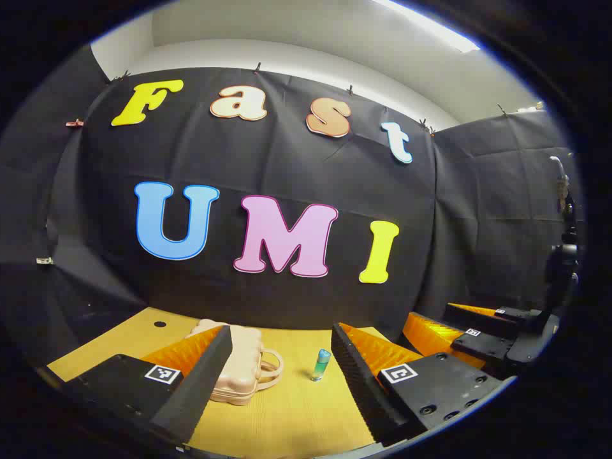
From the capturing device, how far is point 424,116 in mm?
1010

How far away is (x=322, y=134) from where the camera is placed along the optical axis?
784mm

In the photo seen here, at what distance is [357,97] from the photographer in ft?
2.73

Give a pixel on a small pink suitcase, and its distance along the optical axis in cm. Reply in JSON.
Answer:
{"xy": [239, 370], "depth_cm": 32.8}

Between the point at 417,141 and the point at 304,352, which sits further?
the point at 417,141

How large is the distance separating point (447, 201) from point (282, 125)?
0.90 m

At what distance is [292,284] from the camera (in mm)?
785

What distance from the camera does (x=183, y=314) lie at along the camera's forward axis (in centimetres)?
69.9

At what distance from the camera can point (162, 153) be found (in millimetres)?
580

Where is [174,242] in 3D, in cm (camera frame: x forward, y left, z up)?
(62.0, 45.8, -5.1)

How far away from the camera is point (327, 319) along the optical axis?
0.82 meters

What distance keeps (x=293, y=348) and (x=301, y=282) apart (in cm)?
30.2

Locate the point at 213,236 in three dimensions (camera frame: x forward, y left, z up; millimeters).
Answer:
(680, 327, -26)

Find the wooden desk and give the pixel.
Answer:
(282, 407)

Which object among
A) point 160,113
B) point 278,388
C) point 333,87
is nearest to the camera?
point 278,388

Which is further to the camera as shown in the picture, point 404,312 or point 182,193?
point 404,312

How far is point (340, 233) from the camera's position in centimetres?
80.8

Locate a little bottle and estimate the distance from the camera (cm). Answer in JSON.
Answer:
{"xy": [320, 364], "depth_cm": 42.6}

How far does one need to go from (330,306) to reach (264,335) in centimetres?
30.9

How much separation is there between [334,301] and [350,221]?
1.267 ft
